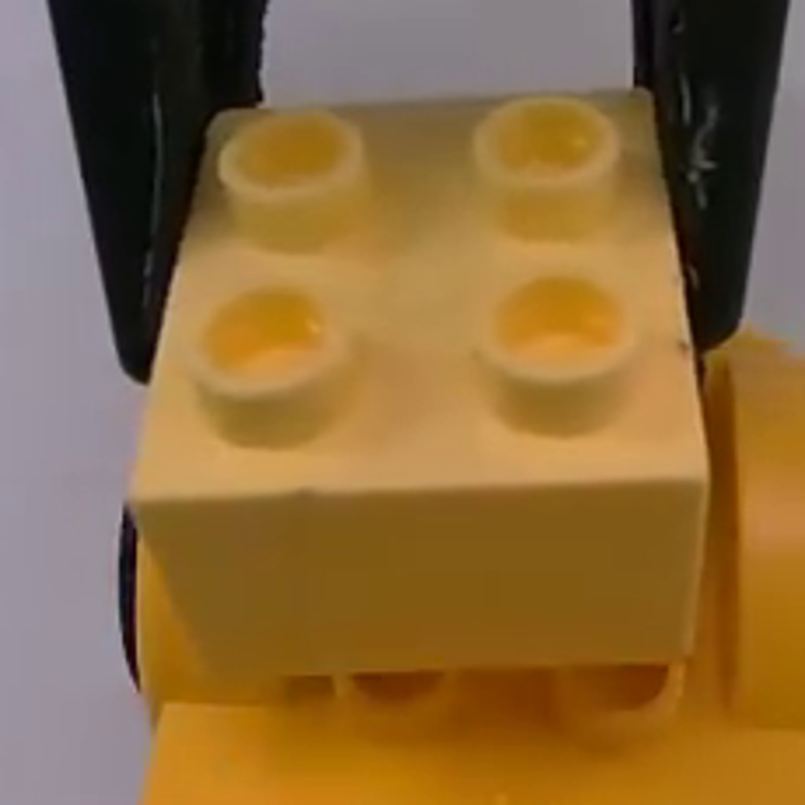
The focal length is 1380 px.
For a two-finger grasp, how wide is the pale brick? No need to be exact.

3 cm.

